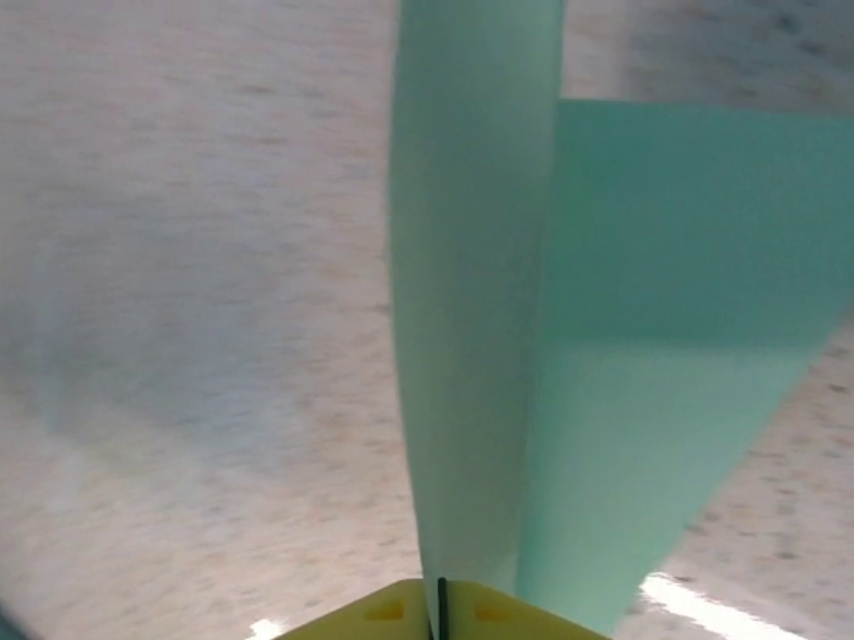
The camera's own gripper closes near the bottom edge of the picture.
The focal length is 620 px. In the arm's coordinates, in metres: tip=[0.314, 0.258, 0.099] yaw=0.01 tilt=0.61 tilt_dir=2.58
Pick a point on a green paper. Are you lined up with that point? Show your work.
Green paper: pixel (470, 286)
Going straight down, the gripper lands at: (601, 470)
Offset right in the picture ≈ -0.040 m
Offset up in the picture ≈ 0.049 m
Picture right, in the arm's axes = (cos(yaw), sin(yaw)) = (cos(0.01), sin(0.01)) = (1.000, 0.010)
Picture up, in the arm's axes = (-sin(yaw), cos(yaw)) = (-0.010, 1.000)
Move = offset right * picture right + offset up * picture up = -0.040 * (1.000, 0.010) + 0.049 * (-0.010, 1.000) = (-0.040, 0.049) m
Goal = tip + move = (0.314, 0.258) + (-0.040, 0.049) = (0.274, 0.307) m
Distance to move = sqrt((-0.040)^2 + 0.049^2) = 0.063 m
Lined up (within 0.02 m)? 0.063 >= 0.02, so no
